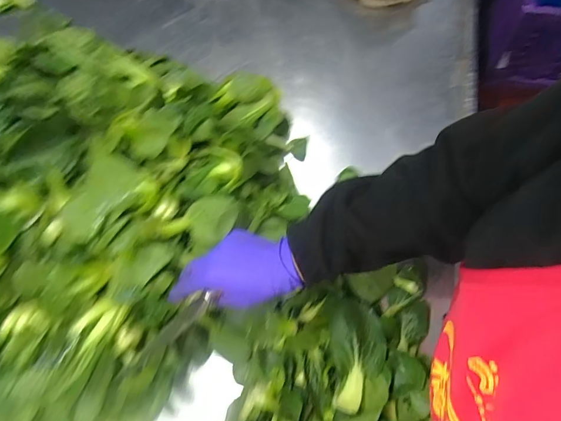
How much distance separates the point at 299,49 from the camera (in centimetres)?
76.0

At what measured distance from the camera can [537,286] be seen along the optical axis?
225mm

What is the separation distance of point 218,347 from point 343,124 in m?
0.407

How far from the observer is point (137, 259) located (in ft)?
1.761

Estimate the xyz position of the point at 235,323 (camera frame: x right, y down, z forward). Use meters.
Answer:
(-0.060, 0.158, 0.561)

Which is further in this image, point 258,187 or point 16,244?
point 258,187

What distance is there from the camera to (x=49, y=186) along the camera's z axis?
1.649ft

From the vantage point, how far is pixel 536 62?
78.0 cm

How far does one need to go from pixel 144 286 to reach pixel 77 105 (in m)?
0.249

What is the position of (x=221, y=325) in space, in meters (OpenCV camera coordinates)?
(-0.079, 0.159, 0.558)

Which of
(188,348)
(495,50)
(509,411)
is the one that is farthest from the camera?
(495,50)

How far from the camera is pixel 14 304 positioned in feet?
1.576

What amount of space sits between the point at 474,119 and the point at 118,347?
1.664ft

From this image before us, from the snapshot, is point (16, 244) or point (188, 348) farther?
point (188, 348)

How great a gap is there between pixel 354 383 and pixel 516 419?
0.278 meters

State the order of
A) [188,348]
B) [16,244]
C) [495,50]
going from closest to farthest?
[16,244] < [188,348] < [495,50]

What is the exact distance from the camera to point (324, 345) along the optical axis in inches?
20.98

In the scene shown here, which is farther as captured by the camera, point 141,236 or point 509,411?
point 141,236

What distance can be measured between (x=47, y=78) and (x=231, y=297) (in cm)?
34.7

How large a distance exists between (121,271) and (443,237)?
406 mm

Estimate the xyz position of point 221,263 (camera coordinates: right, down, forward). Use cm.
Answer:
(-6.3, 5.7, 43.6)

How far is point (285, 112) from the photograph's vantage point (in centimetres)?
67.3

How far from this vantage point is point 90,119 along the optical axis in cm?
52.2
